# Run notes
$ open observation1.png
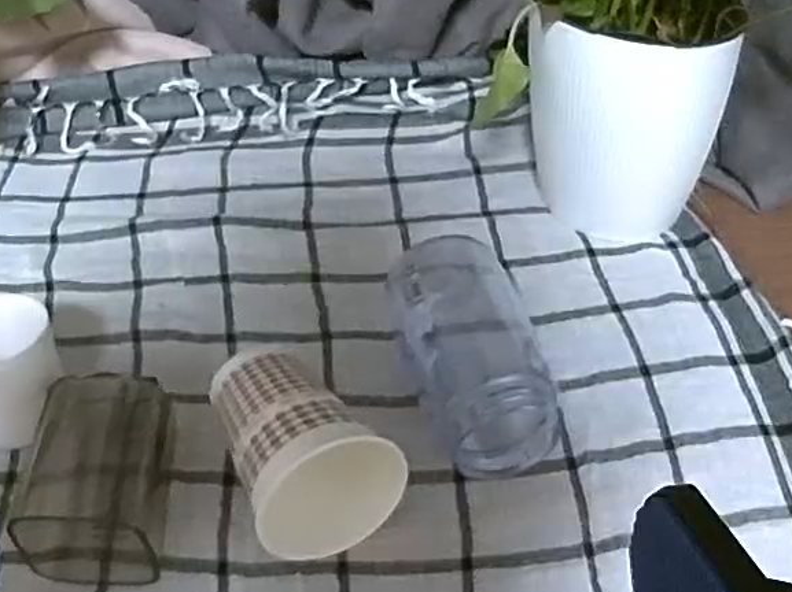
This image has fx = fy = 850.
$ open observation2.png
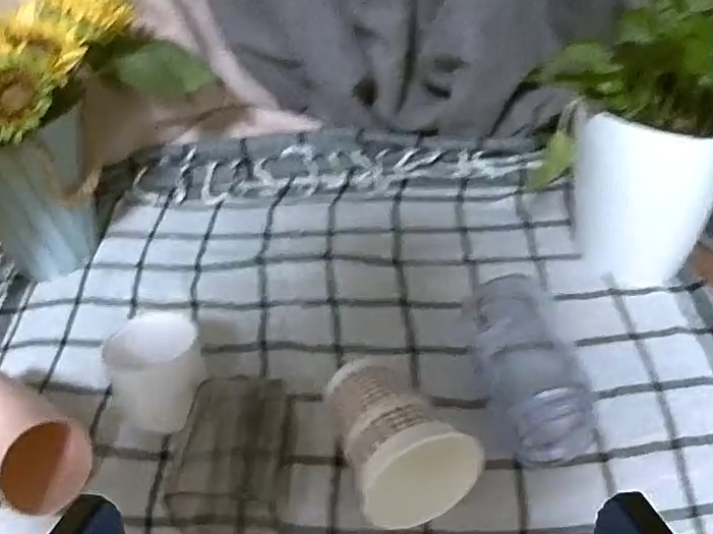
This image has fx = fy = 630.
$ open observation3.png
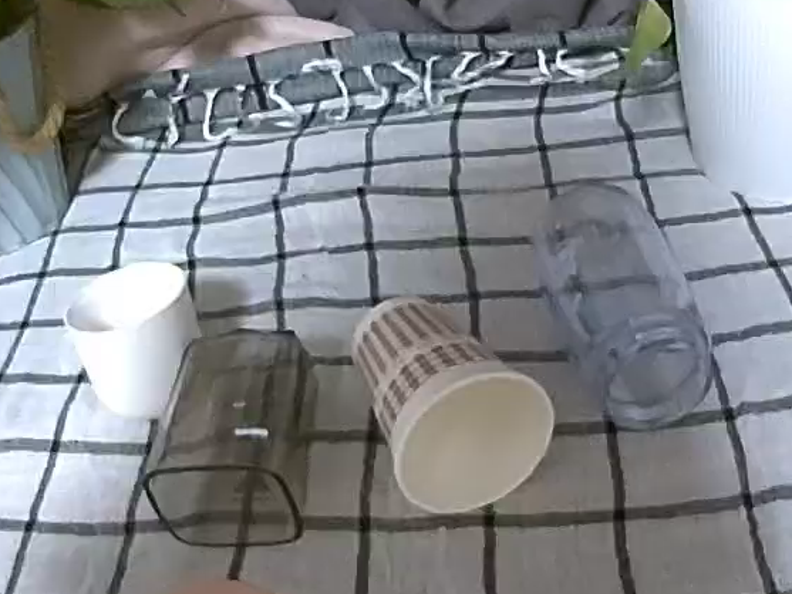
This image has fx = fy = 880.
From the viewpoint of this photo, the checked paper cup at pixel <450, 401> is 13.9 inches away.
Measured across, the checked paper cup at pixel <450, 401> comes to 2.5 inches.
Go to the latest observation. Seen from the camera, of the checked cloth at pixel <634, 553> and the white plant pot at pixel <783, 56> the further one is the white plant pot.
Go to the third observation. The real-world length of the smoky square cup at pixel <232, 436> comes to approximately 4.0 inches.
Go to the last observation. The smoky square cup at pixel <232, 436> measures 2.7 inches across.
